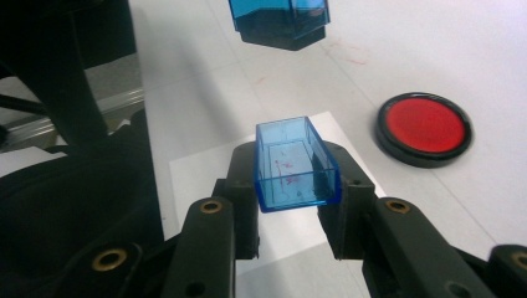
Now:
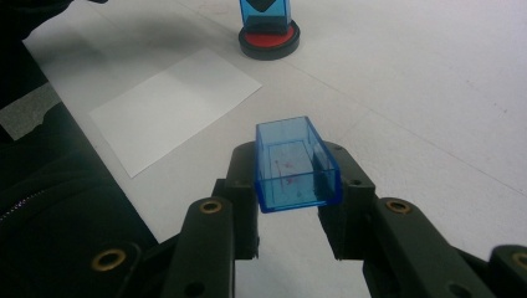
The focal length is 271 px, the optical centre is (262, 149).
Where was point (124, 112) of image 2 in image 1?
[208, 177]
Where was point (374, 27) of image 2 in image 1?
out of view
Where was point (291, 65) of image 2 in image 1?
[445, 186]
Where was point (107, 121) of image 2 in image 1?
[185, 182]
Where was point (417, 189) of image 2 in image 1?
out of view
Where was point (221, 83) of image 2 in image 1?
hidden
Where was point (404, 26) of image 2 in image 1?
out of view
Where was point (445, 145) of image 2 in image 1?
out of view
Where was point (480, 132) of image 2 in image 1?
out of view
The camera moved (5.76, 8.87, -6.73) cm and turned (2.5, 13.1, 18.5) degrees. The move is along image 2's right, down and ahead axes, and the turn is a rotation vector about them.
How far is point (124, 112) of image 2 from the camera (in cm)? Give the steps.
Match in image 1: (208, 177)
Lens distortion: small
Corrected for the turn = (208, 177) rotated by (-2.5, -13.1, -18.5) degrees = (155, 219)
Shift in y = 219 − 112 = 107 px
Pixels from centre = 219 − 149 = 70 px
Depth = (focal length × move down − pixels from centre × move ahead) / shift = (271 × 8.87 − 70 × (-6.73)) / 107 = (2403.77 − (-471.1)) / 107 = 2874.87 / 107 = 26.9 cm
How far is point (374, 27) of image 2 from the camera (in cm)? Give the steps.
Match in image 1: out of view, so can't triangulate
Estimated depth ≈ 30.8 cm
